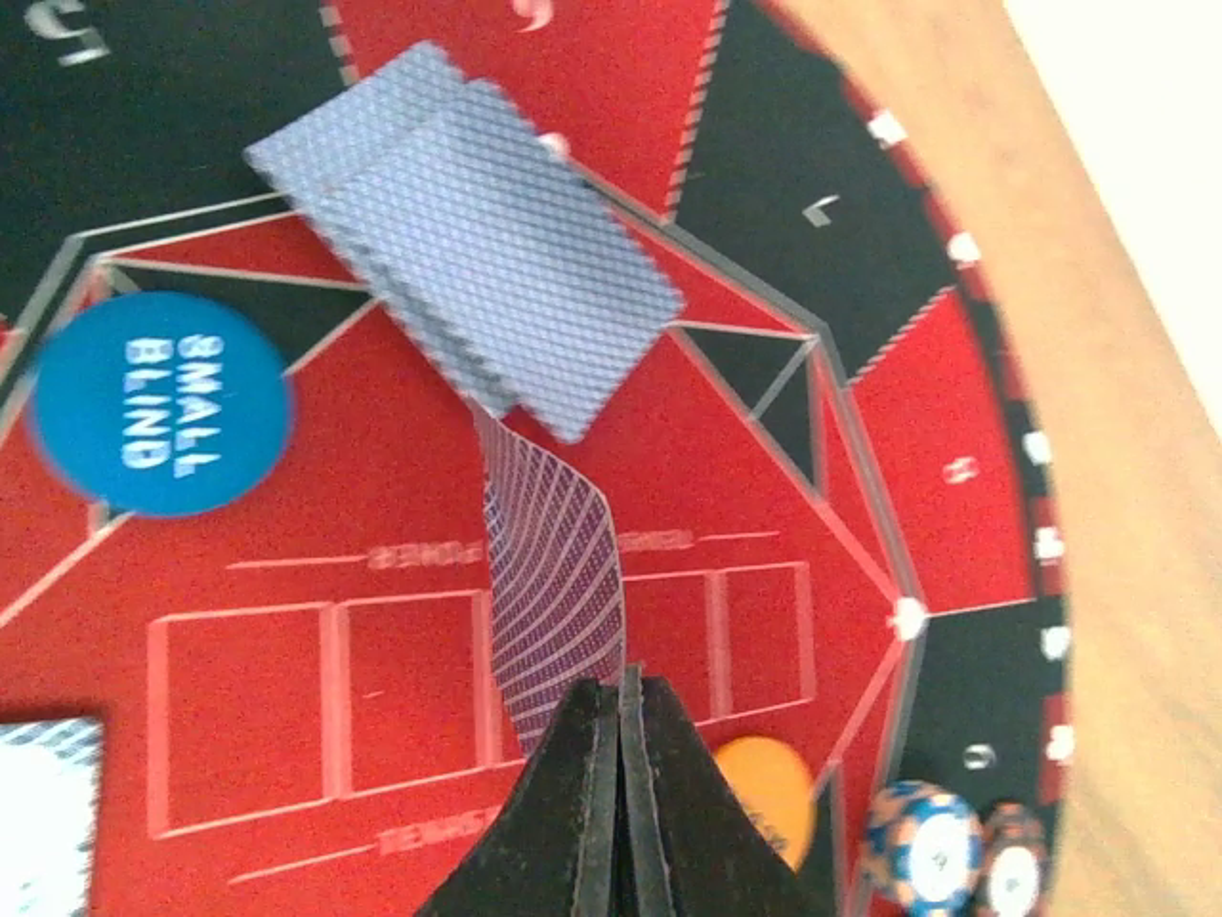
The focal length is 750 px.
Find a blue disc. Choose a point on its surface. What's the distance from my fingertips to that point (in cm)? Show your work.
Where the fingertips would meet: at (617, 718), depth ≈ 9.6 cm
Blue disc: at (163, 400), depth ≈ 15.8 cm
Forward = object depth - fingertip depth = 15.8 - 9.6 = 6.2 cm
Right of the fingertips ≈ -9.7 cm
Down from the fingertips ≈ -4.6 cm
Total distance = √(forward² + right² + down²) = √(6.2² + (-9.7)² + (-4.6)²) = 12.4 cm
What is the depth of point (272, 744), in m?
0.167
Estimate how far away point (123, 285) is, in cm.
16.0
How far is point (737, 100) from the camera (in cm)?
25.2
